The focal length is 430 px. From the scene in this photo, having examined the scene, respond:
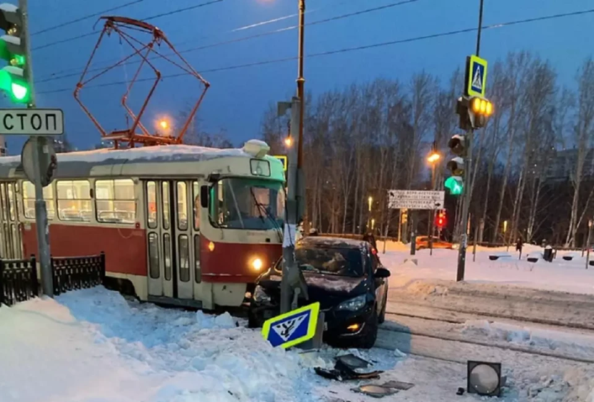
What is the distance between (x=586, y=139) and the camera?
113 ft

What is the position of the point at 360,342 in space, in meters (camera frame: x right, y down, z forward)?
(0.96, 2.15, 6.52)

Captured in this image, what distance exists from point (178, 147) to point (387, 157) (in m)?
34.9

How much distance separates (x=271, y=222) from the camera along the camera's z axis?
28.2ft

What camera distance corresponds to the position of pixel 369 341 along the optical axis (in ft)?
21.6

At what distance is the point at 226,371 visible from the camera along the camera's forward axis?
470 cm

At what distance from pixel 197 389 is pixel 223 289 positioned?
13.7ft

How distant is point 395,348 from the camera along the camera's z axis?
6902mm

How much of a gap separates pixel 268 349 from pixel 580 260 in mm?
19472

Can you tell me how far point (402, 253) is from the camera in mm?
19641

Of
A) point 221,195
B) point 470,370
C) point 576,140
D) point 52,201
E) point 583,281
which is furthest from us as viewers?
point 576,140

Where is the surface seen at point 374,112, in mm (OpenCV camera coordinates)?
(7748, -8859, 42844)

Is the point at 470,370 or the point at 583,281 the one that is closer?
the point at 470,370

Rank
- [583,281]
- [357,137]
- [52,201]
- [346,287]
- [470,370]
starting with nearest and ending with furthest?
[470,370] < [346,287] < [52,201] < [583,281] < [357,137]

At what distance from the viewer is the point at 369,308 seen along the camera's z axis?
6508 mm

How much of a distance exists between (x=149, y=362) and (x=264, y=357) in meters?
1.36

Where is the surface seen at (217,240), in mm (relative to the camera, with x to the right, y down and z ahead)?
(-1506, 744, 8133)

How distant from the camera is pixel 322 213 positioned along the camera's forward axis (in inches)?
1828

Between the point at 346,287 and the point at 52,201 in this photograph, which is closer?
the point at 346,287

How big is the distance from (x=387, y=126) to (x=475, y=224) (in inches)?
550

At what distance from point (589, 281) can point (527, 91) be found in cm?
2782

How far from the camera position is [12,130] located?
21.7 ft

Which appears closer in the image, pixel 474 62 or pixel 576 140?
pixel 474 62
